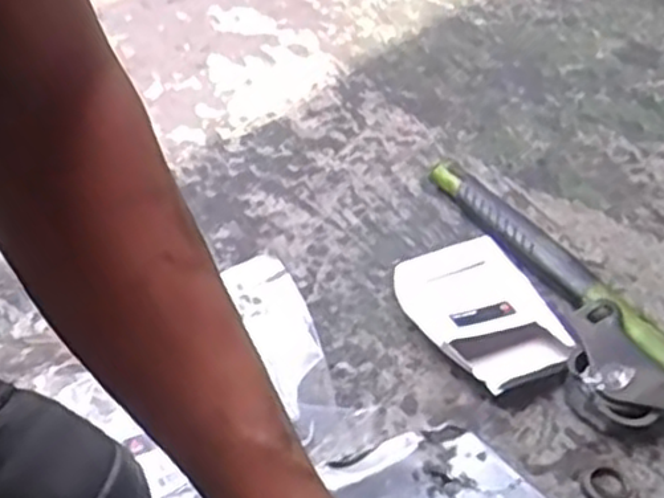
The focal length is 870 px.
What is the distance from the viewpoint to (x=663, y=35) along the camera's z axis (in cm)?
103.1

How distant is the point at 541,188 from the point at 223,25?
39.8cm

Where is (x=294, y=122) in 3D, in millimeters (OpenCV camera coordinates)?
(-36, -121, 833)

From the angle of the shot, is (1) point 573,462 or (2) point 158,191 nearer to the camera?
(2) point 158,191

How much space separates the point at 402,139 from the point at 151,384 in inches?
20.11

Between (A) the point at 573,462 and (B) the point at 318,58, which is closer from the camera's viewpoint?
(A) the point at 573,462

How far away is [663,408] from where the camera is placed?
610 millimetres

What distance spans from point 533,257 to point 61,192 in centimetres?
42.4

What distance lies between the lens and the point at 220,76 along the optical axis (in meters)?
0.880

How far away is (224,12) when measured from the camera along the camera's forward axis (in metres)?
0.973

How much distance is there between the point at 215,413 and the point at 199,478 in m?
0.035

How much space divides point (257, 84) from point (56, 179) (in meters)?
0.531

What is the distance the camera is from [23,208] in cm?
38.2

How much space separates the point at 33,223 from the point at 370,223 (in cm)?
40.0

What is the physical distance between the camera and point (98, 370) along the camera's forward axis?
390 mm

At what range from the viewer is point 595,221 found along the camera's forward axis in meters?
0.775

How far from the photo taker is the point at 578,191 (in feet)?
2.621

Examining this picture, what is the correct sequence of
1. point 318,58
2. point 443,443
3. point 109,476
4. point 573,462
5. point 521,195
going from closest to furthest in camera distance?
point 109,476 < point 443,443 < point 573,462 < point 521,195 < point 318,58

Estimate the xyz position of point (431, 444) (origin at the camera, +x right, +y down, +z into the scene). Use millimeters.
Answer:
(60, 117, 525)

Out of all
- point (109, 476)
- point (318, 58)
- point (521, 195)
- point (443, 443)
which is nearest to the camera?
point (109, 476)

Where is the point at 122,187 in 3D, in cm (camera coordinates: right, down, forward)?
(-8.9, -2.6, 36.9)

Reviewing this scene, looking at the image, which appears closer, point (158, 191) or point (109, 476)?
point (158, 191)

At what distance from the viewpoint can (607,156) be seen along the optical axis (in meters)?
0.841
